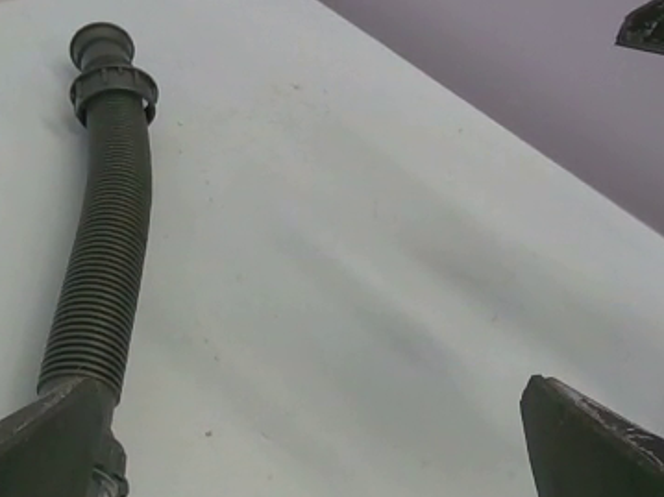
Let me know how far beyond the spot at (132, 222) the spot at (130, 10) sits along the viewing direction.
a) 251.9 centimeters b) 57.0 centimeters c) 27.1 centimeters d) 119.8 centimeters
c
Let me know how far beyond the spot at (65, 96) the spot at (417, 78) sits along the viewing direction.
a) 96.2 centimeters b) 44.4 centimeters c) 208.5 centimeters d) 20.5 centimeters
d
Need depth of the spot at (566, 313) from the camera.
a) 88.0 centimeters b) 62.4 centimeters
b
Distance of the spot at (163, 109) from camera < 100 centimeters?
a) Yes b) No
a
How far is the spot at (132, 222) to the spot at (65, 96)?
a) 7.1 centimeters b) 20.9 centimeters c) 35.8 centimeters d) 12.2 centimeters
b
